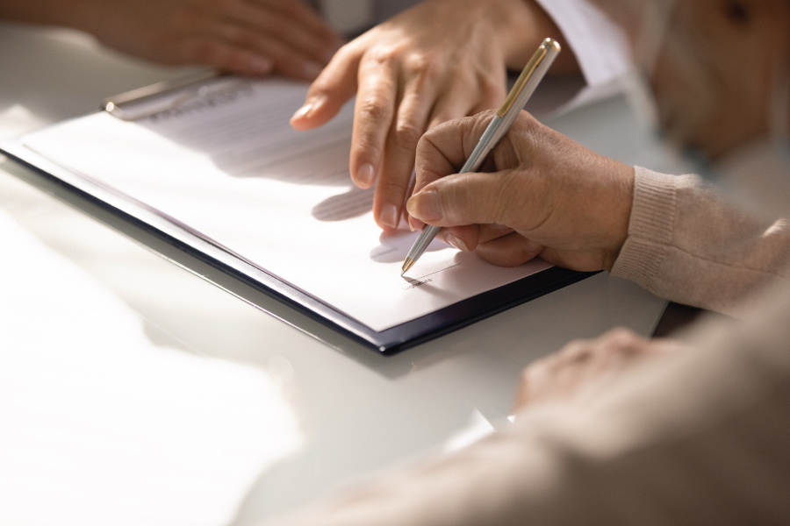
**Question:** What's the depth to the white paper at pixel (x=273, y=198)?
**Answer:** The depth is 556 mm.

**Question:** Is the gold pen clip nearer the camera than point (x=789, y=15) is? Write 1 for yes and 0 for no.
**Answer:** 0

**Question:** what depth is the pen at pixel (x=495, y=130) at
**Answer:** Approximately 482 mm.

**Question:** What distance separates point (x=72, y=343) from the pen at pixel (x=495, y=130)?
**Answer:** It comes to 209 mm.

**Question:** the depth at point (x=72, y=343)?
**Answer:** Looks like 461 mm.

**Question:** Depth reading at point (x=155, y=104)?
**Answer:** That's 665 mm.

